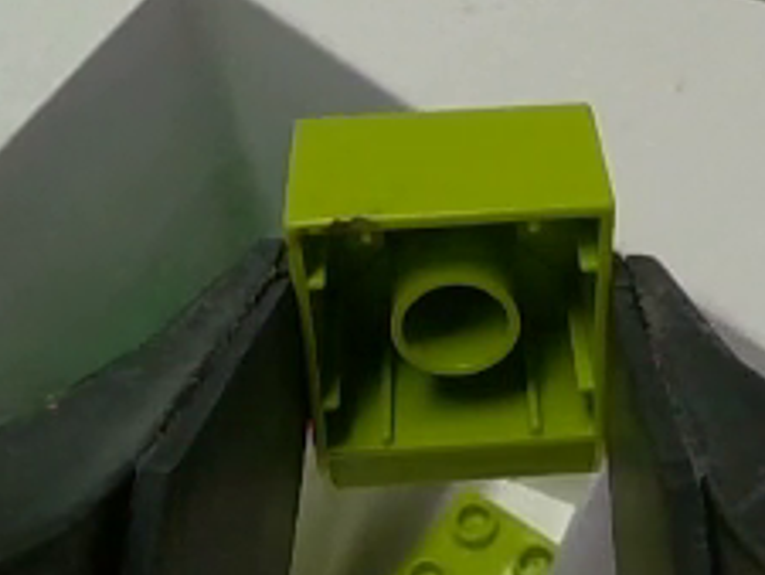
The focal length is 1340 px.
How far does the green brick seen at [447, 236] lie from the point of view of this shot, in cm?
13.5 cm
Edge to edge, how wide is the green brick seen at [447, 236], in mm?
31 mm
